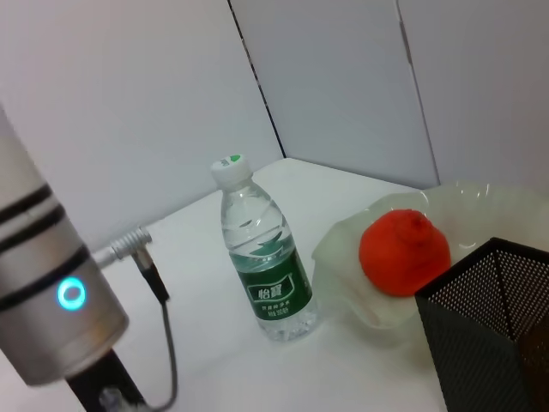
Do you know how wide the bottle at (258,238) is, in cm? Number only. 5.8
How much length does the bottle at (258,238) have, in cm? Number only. 17.9
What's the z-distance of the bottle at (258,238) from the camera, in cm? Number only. 44.8
